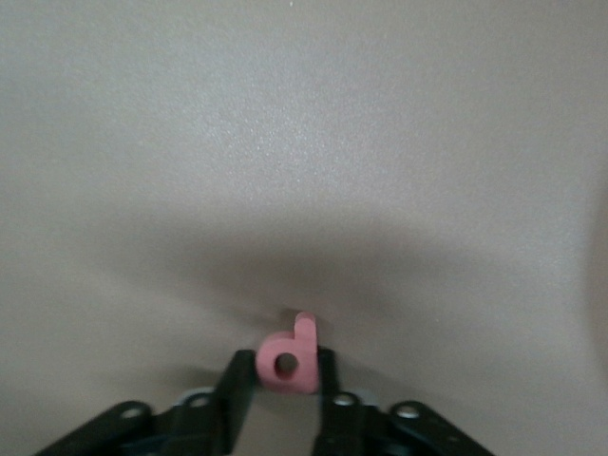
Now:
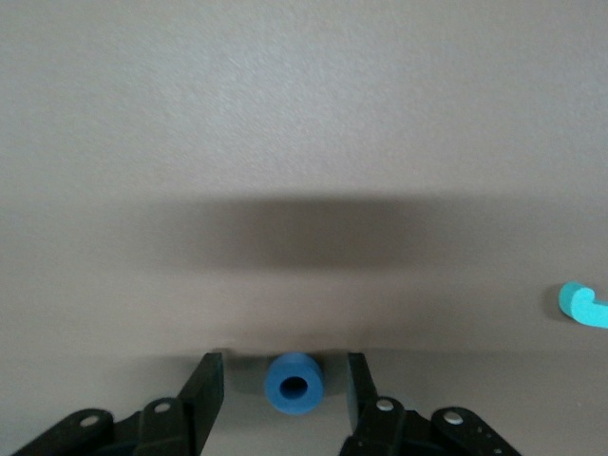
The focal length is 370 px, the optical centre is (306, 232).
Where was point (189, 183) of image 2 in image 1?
[57, 362]
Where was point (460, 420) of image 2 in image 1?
on the gripper
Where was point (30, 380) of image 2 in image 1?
out of view
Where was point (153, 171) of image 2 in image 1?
[27, 340]
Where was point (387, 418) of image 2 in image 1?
on the gripper
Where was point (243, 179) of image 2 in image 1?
[108, 376]
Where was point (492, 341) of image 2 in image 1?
out of view
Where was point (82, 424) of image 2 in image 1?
on the gripper
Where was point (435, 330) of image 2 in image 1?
out of view
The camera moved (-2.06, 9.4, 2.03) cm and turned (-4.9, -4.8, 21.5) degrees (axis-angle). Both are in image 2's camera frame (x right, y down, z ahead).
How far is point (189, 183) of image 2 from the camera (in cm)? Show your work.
Match in image 1: (57, 362)
Lens distortion: small
With the camera's turn undone = (57, 362) rotated by (4.9, 4.8, -21.5) degrees = (160, 393)
Shift in y = 393 - 183 = 210 px
Pixels from centre = 393 - 232 = 161 px
Depth = (focal length × move down - pixels from centre × move ahead) / shift = (370 × 9.4 - 161 × 2.03) / 210 = (3478 - 326.83) / 210 = 3151.17 / 210 = 15.0 cm
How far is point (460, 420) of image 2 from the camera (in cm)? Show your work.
Match in image 1: it moves with the camera, so can't triangulate
Depth ≈ 10.3 cm
